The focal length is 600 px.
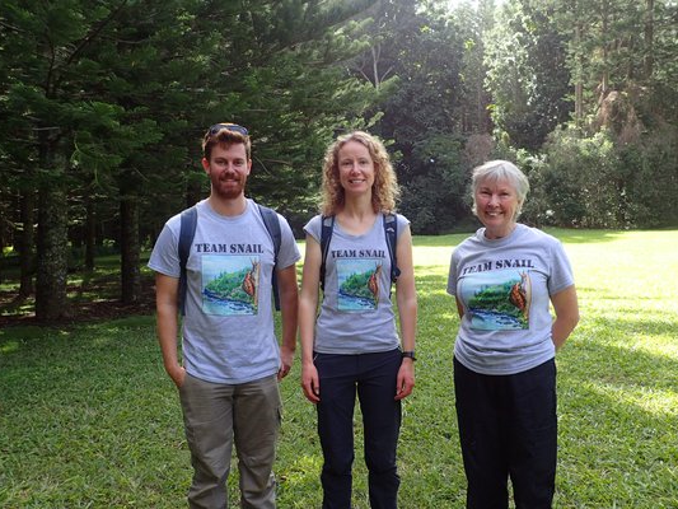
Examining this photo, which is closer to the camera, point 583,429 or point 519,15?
point 583,429

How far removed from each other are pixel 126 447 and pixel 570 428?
2969 mm

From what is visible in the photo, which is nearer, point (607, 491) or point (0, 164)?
point (607, 491)

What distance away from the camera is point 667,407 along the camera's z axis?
14.3 ft

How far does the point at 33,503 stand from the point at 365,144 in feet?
8.54

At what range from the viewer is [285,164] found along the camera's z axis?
31.8 feet

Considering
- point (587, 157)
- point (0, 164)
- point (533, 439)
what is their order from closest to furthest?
point (533, 439) → point (0, 164) → point (587, 157)

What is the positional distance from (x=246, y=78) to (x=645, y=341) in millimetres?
5540

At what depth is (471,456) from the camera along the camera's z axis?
7.84 ft

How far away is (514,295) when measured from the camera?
7.35 ft

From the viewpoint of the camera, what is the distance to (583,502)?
307cm

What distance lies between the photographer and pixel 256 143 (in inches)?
359

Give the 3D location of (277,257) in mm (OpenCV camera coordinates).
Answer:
(-255, 13, 2502)

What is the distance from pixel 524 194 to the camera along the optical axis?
2334 mm

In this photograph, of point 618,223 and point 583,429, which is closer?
point 583,429

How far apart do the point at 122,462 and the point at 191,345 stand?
5.92 feet

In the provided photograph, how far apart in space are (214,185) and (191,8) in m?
5.24

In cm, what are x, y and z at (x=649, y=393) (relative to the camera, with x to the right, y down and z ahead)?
(246, 110, 469)

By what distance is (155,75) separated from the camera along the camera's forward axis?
669 cm

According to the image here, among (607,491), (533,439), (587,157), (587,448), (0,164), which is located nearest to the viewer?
(533,439)

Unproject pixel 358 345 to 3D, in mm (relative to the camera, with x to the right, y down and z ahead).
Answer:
(76, 362, 2374)

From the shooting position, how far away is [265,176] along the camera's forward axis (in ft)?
31.3

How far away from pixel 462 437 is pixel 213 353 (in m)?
1.06
